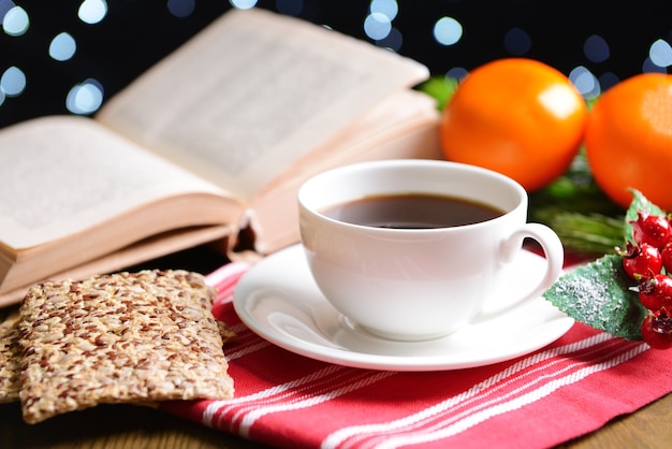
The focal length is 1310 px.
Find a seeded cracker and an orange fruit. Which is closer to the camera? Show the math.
Seeded cracker: pixel (120, 342), depth ≈ 50.9 cm
Orange fruit: pixel (515, 120), depth ≈ 67.2 cm
Comparison: 50.9 < 67.2
Answer: seeded cracker
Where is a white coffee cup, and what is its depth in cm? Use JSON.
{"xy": [419, 257], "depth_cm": 51.5}
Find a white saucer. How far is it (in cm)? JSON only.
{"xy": [349, 345], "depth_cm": 54.0}
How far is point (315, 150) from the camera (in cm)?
68.1
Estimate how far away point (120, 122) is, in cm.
76.8
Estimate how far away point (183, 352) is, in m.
0.507
